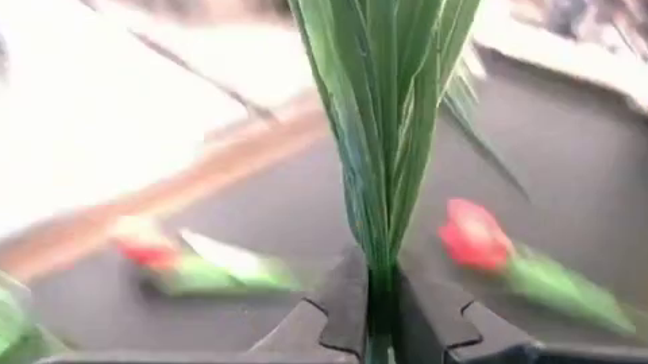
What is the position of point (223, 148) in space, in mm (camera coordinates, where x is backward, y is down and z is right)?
(-524, -39, -119)

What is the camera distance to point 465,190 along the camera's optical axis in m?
0.503

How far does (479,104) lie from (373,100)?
0.645 metres

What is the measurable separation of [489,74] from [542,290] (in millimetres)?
491

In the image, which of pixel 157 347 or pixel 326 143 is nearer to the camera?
pixel 157 347

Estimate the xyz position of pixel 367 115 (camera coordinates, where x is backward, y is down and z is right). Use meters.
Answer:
(-0.090, -0.014, 0.009)

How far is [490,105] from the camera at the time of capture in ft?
2.224

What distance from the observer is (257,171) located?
51.6 centimetres

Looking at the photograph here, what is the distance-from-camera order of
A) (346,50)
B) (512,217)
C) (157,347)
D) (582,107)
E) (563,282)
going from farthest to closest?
(582,107) → (512,217) → (563,282) → (157,347) → (346,50)

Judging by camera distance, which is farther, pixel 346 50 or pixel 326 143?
pixel 326 143

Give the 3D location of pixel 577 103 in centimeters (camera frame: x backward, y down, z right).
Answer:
(-69.5, -12.8, 41.0)

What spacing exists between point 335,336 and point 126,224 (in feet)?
1.384

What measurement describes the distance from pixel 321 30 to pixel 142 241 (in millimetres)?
385

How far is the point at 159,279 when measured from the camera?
1.256 ft

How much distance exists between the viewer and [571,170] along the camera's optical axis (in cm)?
54.4

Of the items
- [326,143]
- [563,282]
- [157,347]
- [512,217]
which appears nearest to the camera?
[157,347]

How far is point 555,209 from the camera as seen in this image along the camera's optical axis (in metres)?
0.481

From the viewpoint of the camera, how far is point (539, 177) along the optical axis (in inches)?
20.89

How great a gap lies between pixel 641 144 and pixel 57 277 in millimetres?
725

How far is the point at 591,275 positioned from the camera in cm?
40.2

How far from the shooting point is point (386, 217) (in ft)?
0.314

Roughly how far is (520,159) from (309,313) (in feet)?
1.824

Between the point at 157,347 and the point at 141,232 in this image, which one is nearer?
the point at 157,347
